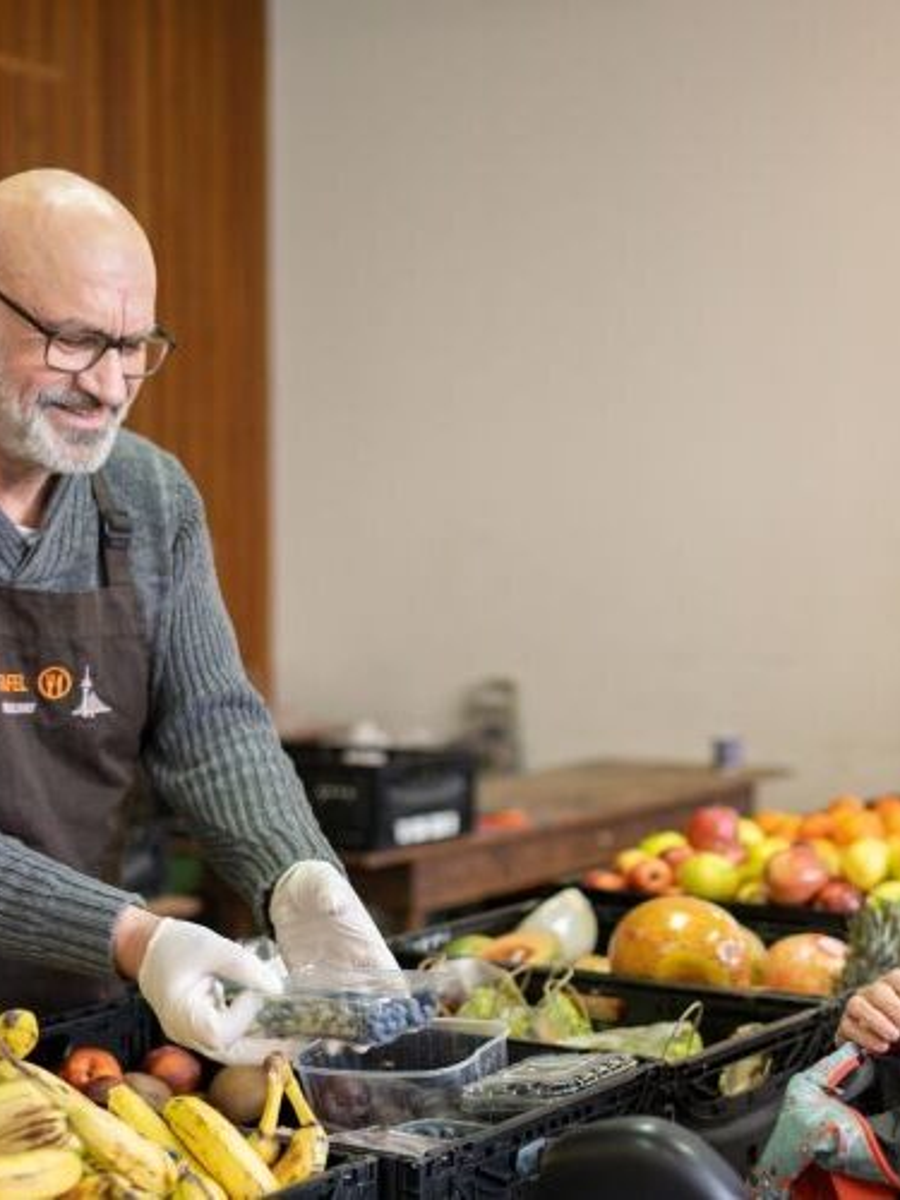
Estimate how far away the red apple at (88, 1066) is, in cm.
207.4
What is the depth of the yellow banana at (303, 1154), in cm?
176.7
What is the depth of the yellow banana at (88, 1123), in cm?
167.3
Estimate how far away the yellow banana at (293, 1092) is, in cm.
191.2
